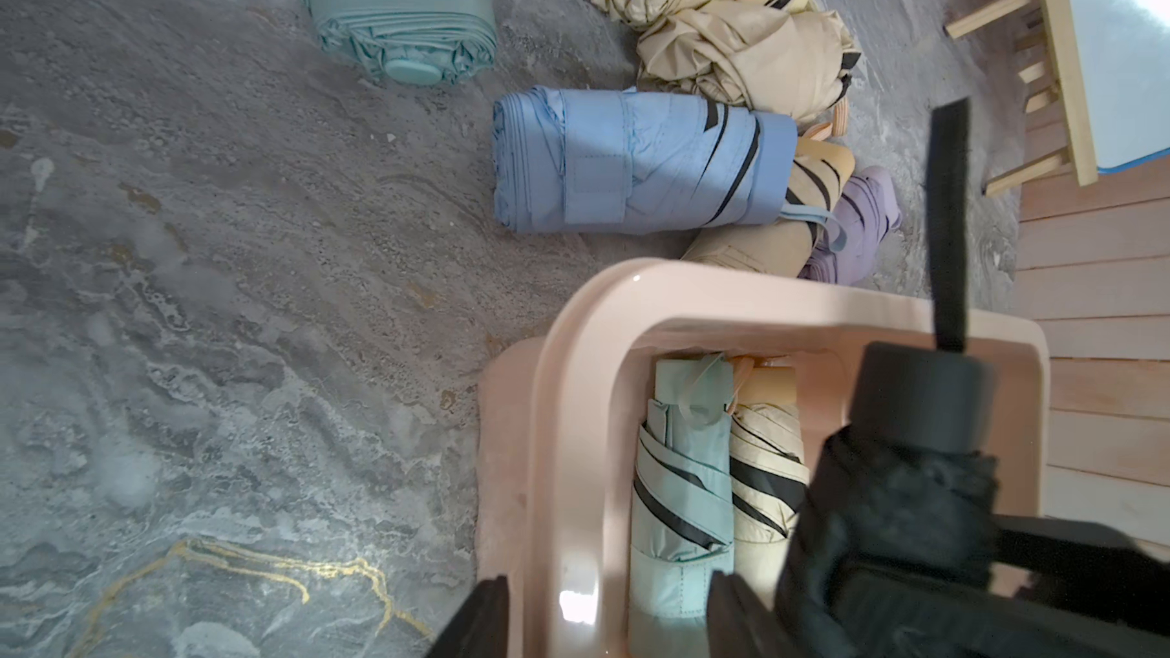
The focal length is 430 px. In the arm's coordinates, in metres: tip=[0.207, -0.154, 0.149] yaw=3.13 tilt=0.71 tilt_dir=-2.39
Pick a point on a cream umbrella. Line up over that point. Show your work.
Cream umbrella: at (766, 463)
Where the gripper would land: (458, 457)
Gap right in the picture ≈ 0.130 m
Gap up in the picture ≈ -0.003 m
Picture right, in the arm's axes = (cos(yaw), sin(yaw)) = (cos(3.13), sin(3.13)) = (-1.000, 0.012)
Picture up, in the arm's axes = (-sin(yaw), cos(yaw)) = (-0.012, -1.000)
Move = gap right × picture right + gap up × picture up = 0.130 × (-1.000, 0.012) + (-0.003) × (-0.012, -1.000) = (-0.130, 0.005) m
Target = tip + move = (0.207, -0.154) + (-0.130, 0.005) = (0.077, -0.149) m
Distance to move = √((-0.130)² + 0.005²) = 0.130 m
Lined up before moving (within 0.02 m)? 0.130 ≥ 0.02, so no
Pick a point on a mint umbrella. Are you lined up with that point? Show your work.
Mint umbrella: at (679, 485)
Where the gripper would land: (458, 457)
Gap right in the picture ≈ 0.083 m
Gap up in the picture ≈ -0.010 m
Picture right, in the arm's axes = (cos(yaw), sin(yaw)) = (cos(3.13), sin(3.13)) = (-1.000, 0.012)
Picture up, in the arm's axes = (-sin(yaw), cos(yaw)) = (-0.012, -1.000)
Move = gap right × picture right + gap up × picture up = 0.083 × (-1.000, 0.012) + (-0.010) × (-0.012, -1.000) = (-0.083, 0.011) m
Target = tip + move = (0.207, -0.154) + (-0.083, 0.011) = (0.124, -0.143) m
Distance to move = √((-0.083)² + 0.011²) = 0.084 m
Lined up (within 0.02 m)? 0.084 ≥ 0.02, so no
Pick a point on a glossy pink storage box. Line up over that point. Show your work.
Glossy pink storage box: at (585, 367)
Where the gripper would land: (458, 457)
Gap right in the picture ≈ -0.008 m (measured in the arm's xy plane; from this camera angle, the point appears right of the landing spot)
Gap up in the picture ≈ 0.047 m
Picture right, in the arm's axes = (cos(yaw), sin(yaw)) = (cos(3.13), sin(3.13)) = (-1.000, 0.012)
Picture up, in the arm's axes = (-sin(yaw), cos(yaw)) = (-0.012, -1.000)
Move = gap right × picture right + gap up × picture up = -0.008 × (-1.000, 0.012) + 0.047 × (-0.012, -1.000) = (0.007, -0.047) m
Target = tip + move = (0.207, -0.154) + (0.007, -0.047) = (0.214, -0.201) m
Distance to move = √(0.007² + (-0.047)²) = 0.048 m
Lined up before moving (within 0.02 m)? 0.048 ≥ 0.02, so no
